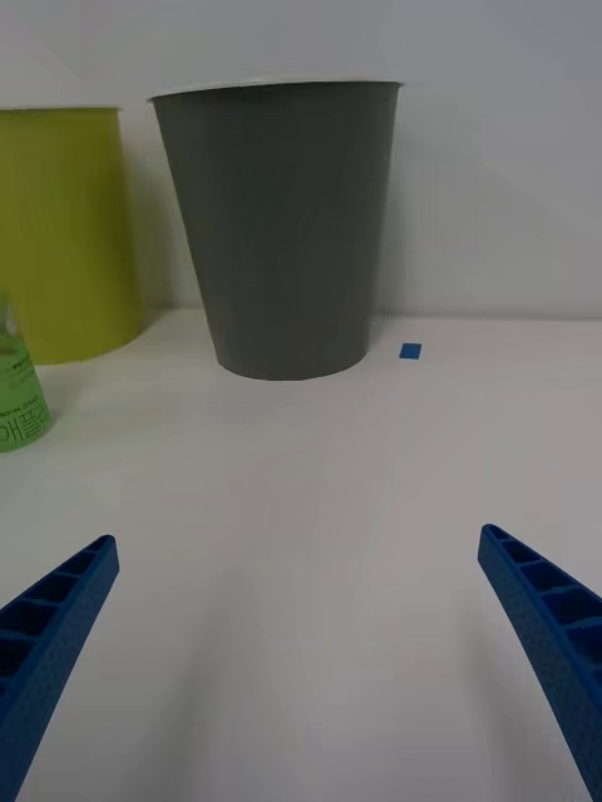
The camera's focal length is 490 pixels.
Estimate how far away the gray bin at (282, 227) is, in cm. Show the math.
Actual size ≈ 22.7 cm
Edge pixels: (274, 84), (285, 380)
Size in the image = √((285 − 274)² + (380 − 84)²) = 296 px
Depth = focal length × actual size / size in the image = 490 × 22.7 / 296 = 37.6 cm
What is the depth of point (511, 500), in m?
0.294
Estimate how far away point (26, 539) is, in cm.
28.6
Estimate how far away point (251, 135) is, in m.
0.334
